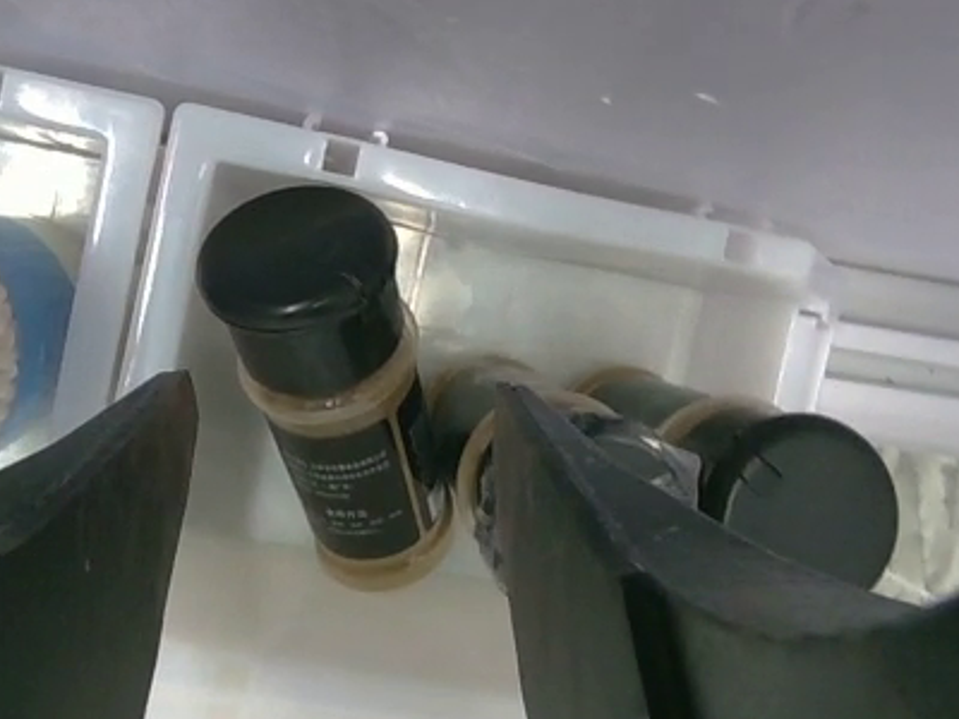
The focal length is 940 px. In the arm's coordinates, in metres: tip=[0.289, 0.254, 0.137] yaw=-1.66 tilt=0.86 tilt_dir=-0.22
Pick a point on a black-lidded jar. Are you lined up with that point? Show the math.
Black-lidded jar: at (296, 272)
Spot straight below the gripper: (322, 373)
Error right in the picture: about -0.006 m
Error up in the picture: about 0.021 m
Picture right, in the arm's axes = (cos(yaw), sin(yaw)) = (cos(-1.66), sin(-1.66)) = (-0.089, -0.996)
Picture up, in the arm's axes = (-sin(yaw), cos(yaw)) = (0.996, -0.089)
Move = error right * picture right + error up * picture up = -0.006 * (-0.089, -0.996) + 0.021 * (0.996, -0.089) = (0.021, 0.004) m
Target = tip + move = (0.289, 0.254) + (0.021, 0.004) = (0.310, 0.258) m
Length of the move = sqrt(0.021^2 + 0.004^2) = 0.021 m
Lined up (within 0.02 m)? 0.021 >= 0.02, so no
